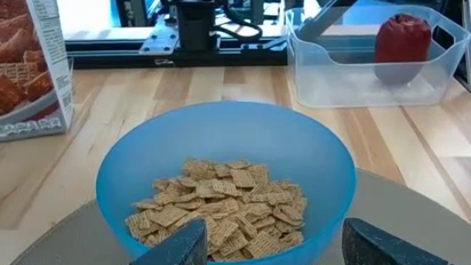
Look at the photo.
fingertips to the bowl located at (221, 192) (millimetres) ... 171
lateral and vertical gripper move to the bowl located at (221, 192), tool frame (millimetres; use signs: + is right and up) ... (-26, -55)
